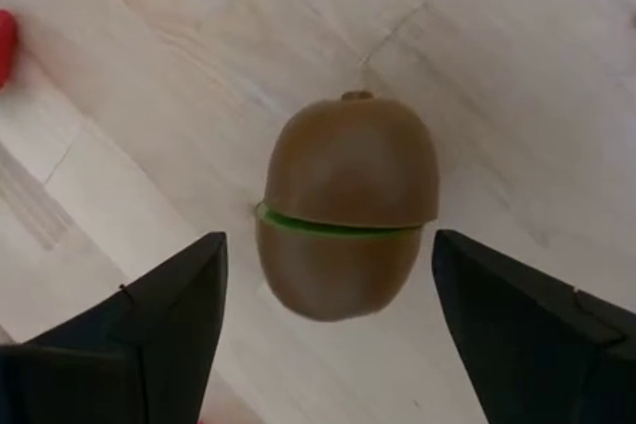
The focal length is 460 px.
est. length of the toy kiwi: 2.5 inches.
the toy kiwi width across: 1.7 inches.
